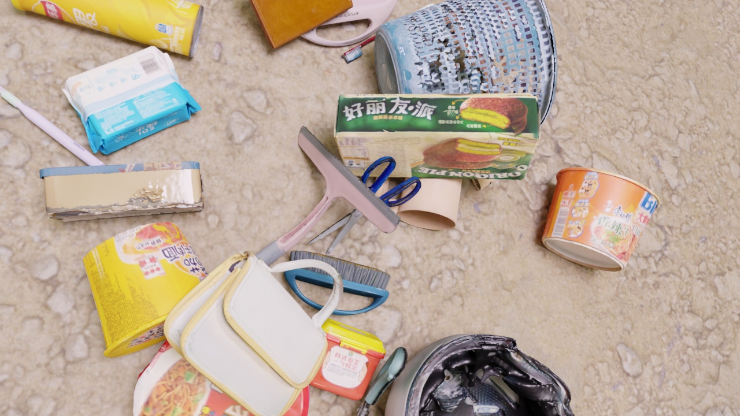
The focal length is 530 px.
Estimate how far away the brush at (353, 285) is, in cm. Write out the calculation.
Edges: (285, 272), (386, 300)
Real size parallel to the image plane ≈ 13.8 cm
Apparent size = √((386 − 285)² + (300 − 272)²) = 105 px
Distance = focal length × real size ÷ apparent size = 530 × 13.8 ÷ 105 = 69.7 cm
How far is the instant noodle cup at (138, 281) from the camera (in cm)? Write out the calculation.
Edges: (133, 227), (161, 340)
Real size parallel to the image plane ≈ 13.2 cm
Apparent size = √((161 − 133)² + (340 − 227)²) = 116 px
Distance = focal length × real size ÷ apparent size = 530 × 13.2 ÷ 116 = 60.3 cm
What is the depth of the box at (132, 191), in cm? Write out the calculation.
Edges: (45, 195), (201, 184)
Real size parallel to the image plane ≈ 18.5 cm
Apparent size = √((201 − 45)² + (195 − 184)²) = 156 px
Distance = focal length × real size ÷ apparent size = 530 × 18.5 ÷ 156 = 62.9 cm
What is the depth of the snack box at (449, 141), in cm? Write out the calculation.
Edges: (334, 136), (538, 136)
Real size parallel to the image plane ≈ 25.7 cm
Apparent size = 538 − 334 = 204 px
Distance = focal length × real size ÷ apparent size = 530 × 25.7 ÷ 204 = 66.8 cm
